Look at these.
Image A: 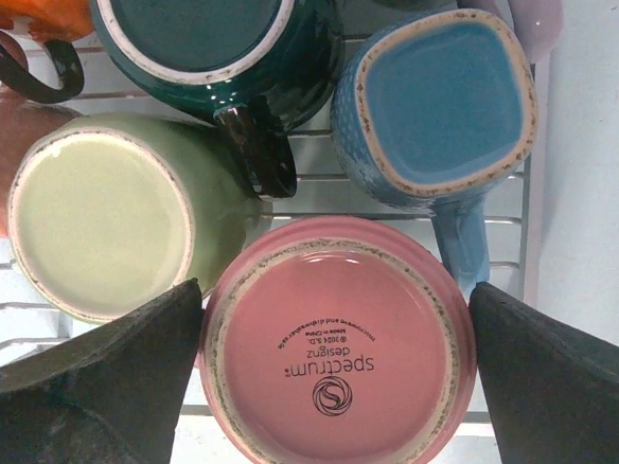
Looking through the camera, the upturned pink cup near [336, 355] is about 129 millimetres away.
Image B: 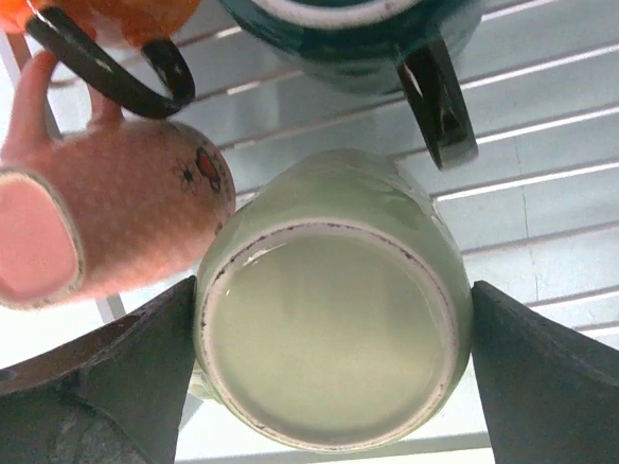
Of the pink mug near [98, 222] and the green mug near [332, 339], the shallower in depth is the green mug.
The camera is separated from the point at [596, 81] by 208 millimetres.
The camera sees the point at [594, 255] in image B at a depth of 228 millimetres.
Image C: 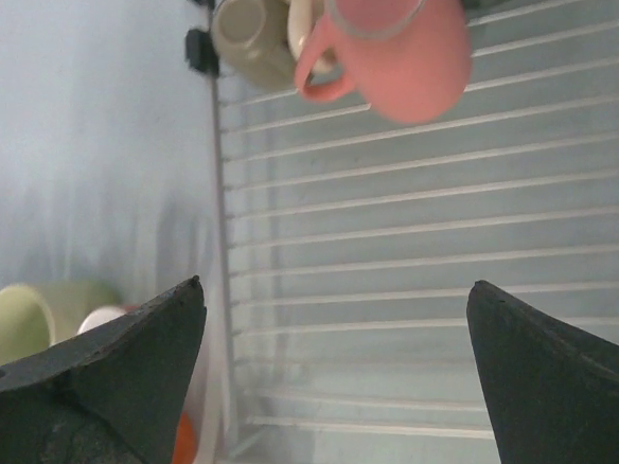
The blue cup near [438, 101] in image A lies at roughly 133 millimetres from the camera.
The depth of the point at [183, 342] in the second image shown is 127 millimetres.
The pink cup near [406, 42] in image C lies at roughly 237 millimetres from the camera.
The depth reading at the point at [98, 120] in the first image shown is 166 millimetres.
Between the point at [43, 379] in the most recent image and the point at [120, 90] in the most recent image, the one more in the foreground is the point at [43, 379] in the most recent image.
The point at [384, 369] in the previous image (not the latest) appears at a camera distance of 118 millimetres.
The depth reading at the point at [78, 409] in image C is 79 millimetres.
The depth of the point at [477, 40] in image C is 351 millimetres.
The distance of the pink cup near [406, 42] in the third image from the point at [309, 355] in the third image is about 268 millimetres.
